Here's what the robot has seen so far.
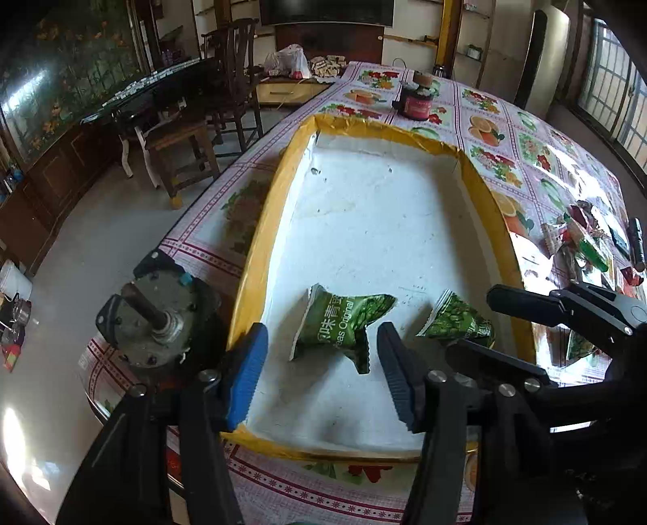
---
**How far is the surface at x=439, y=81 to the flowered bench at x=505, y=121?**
~7.2 inches

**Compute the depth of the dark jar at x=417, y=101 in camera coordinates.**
~12.7 inches

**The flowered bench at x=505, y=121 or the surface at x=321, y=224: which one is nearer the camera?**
The surface at x=321, y=224

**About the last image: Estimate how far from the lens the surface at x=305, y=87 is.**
~67.6 inches

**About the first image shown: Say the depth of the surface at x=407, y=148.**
~10.1 inches

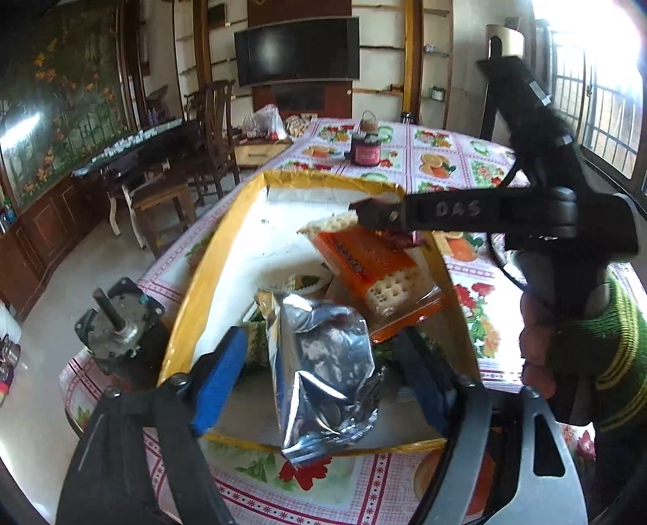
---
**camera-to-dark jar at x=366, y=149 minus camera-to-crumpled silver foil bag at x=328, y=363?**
~12.3 inches

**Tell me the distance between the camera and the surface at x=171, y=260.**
~9.5 inches

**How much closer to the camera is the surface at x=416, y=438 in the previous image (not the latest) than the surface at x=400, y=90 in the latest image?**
67.0 inches

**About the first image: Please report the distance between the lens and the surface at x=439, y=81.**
~16.2 inches

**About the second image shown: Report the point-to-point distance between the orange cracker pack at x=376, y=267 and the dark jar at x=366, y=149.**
~12.7 inches

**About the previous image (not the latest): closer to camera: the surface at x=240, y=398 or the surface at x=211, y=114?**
The surface at x=240, y=398

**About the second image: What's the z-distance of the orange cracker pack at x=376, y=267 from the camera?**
~6.8 inches

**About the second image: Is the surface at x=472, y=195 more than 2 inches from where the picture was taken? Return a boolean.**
True

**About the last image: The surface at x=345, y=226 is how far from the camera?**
~7.8 inches

